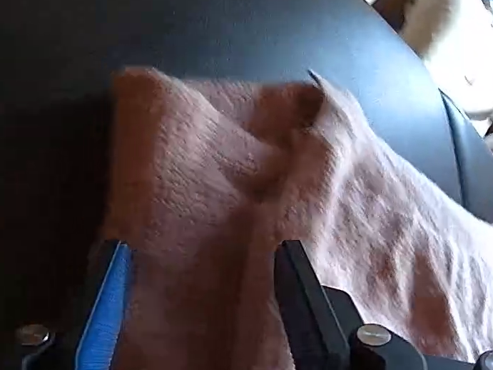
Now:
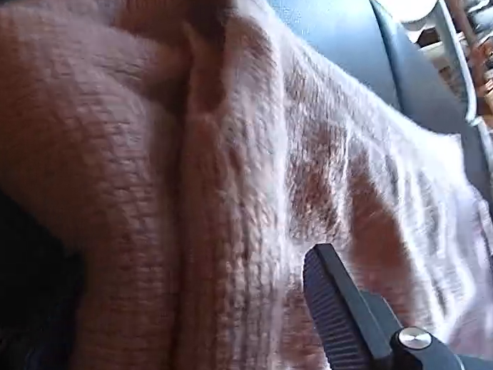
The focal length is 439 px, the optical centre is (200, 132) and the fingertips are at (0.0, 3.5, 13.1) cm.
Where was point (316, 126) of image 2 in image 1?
[390, 216]
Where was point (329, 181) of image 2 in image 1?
[396, 260]
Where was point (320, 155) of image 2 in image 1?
[391, 239]
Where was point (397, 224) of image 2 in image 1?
[447, 301]
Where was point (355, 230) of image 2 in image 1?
[412, 303]
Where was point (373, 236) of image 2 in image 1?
[427, 310]
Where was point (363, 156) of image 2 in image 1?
[425, 242]
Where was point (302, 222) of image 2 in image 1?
[371, 291]
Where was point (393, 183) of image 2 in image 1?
[448, 266]
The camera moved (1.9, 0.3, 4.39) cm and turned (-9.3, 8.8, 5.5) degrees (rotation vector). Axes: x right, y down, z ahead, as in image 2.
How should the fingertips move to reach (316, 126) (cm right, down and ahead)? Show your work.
Same point in image 1: (390, 216)
Lens distortion: too large to triangulate
Estimated depth ~ 17.3 cm
Right of the camera = (x - centre x) * depth / focal length = (316 - 200) * 17.3 / 439 = 4.6 cm
Down from the camera = (y - centre y) * depth / focal length = (126 - 132) * 17.3 / 439 = -0.2 cm
From the fingertips = (right, down, depth) - fingertips = (4.6, -0.2, 17.3) - (0.0, 3.5, 13.1) = (4.6, -3.7, 4.2) cm
Would closing now pinch that exact spot? no
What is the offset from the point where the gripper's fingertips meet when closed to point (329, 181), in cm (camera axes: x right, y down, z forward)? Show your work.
Same point in image 1: (396, 260)
Lens distortion: too large to triangulate
Estimated depth ~ 17.2 cm
Right of the camera ~ 5.3 cm
Down from the camera ~ 2.0 cm
From the fingertips = (right, down, depth) - fingertips = (5.3, 2.0, 17.2) - (0.0, 3.5, 13.1) = (5.3, -1.5, 4.1) cm
Would closing now pinch that exact spot? no
